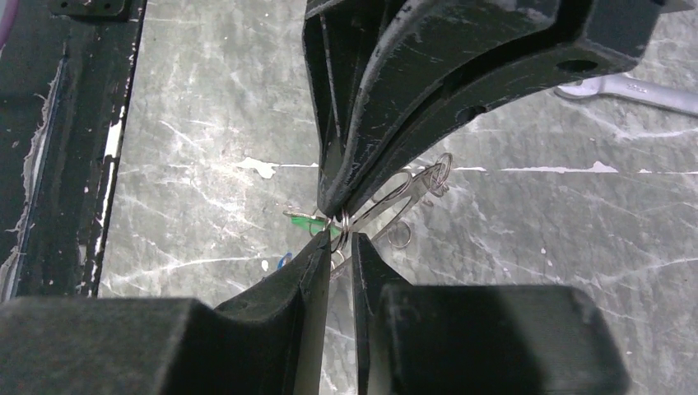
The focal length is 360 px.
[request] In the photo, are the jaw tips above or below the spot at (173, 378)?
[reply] above
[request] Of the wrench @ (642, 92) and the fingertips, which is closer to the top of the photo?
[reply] the wrench @ (642, 92)
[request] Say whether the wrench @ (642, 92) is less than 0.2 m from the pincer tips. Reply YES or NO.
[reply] NO
